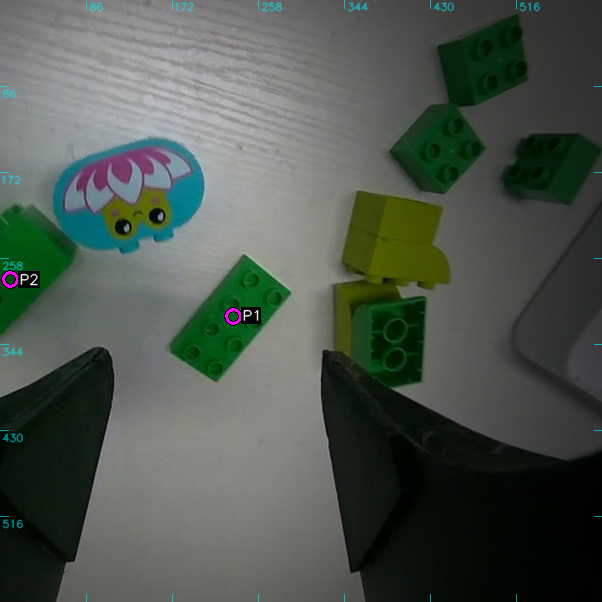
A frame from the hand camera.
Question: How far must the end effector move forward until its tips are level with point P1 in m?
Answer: 0.076 m

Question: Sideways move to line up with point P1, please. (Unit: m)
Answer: Right 0.005 m

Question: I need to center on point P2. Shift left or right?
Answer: Left

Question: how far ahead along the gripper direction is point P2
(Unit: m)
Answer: 0.056 m

